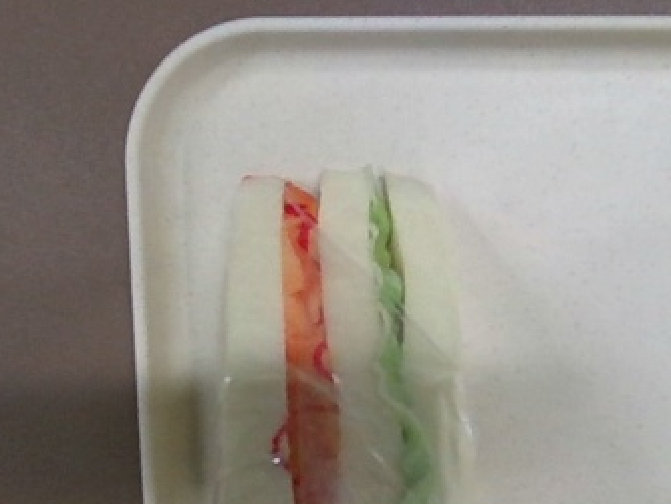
- camera range to the spot at pixel (212, 289) (inches): 8.1
- the spot at pixel (152, 186) observed depth (inches): 8.2
- sandwich (x, y): (341, 502)
